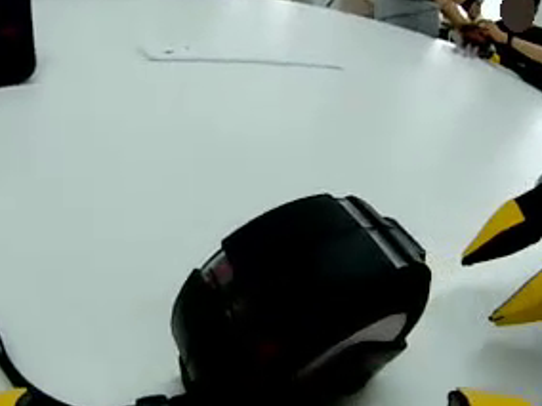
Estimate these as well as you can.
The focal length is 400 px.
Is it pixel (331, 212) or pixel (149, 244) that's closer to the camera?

Pixel (331, 212)

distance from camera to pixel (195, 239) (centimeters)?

22.7cm

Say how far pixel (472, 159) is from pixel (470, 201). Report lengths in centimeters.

11.8cm

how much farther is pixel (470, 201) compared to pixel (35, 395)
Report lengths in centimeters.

23.5cm

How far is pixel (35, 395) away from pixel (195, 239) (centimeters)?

12.7cm

